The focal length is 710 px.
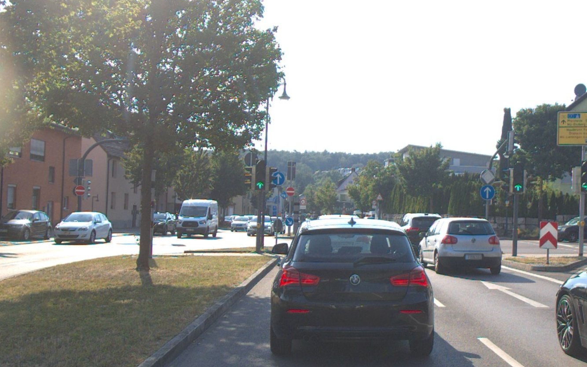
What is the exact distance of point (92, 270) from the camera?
673 inches

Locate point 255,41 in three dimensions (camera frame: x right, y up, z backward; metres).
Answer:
(-0.89, 3.16, -16.78)

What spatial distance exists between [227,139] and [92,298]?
5.50 metres

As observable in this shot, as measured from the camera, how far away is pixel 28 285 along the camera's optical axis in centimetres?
1346

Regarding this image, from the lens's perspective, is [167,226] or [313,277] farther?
[167,226]

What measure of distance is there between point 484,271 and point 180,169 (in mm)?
47175

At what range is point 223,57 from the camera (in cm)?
1490

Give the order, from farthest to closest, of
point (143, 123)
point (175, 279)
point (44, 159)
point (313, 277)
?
point (44, 159)
point (143, 123)
point (175, 279)
point (313, 277)

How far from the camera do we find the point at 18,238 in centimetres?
3565

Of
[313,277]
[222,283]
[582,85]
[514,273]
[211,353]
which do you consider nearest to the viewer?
[313,277]

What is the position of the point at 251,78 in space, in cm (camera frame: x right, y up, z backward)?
(-94, 223, -1599)

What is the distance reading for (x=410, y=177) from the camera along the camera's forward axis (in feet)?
198

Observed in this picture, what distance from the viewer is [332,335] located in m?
6.74

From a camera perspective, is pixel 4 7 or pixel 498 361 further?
pixel 498 361

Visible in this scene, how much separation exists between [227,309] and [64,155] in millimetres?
44877

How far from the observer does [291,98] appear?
3001 cm

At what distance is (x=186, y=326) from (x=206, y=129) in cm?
973

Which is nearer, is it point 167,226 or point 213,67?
point 213,67

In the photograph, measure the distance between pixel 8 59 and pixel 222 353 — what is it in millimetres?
3666

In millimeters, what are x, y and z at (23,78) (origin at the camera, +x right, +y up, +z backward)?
(-2254, 839, -6131)

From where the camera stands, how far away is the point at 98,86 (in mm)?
14413

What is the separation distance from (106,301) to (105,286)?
6.90ft

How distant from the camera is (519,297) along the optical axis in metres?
13.1
